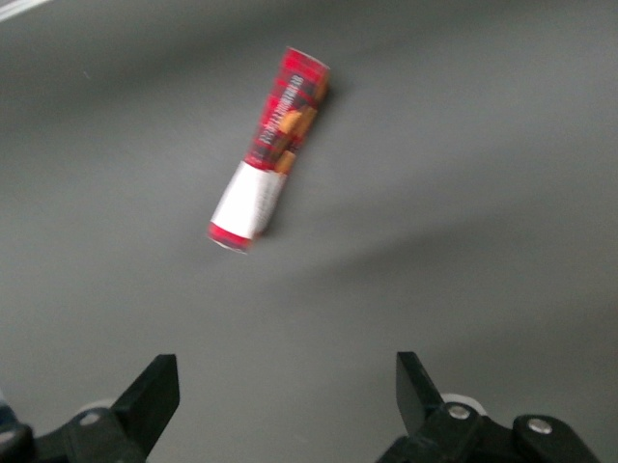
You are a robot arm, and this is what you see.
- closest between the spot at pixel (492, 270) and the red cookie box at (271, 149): red cookie box at (271, 149)
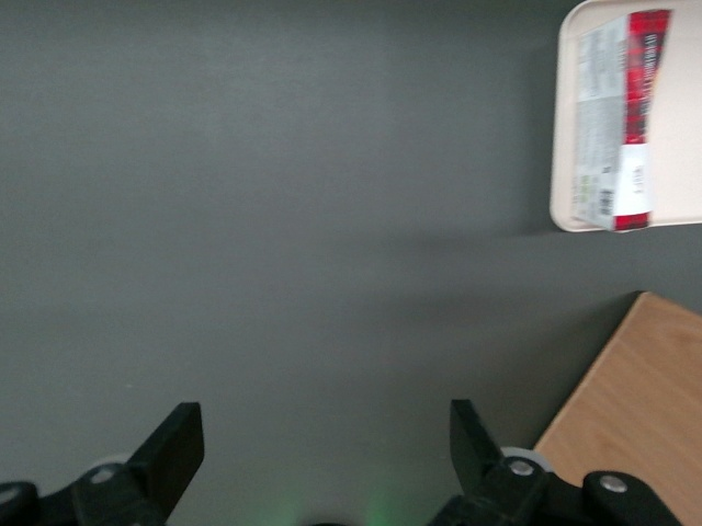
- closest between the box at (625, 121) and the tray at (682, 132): box
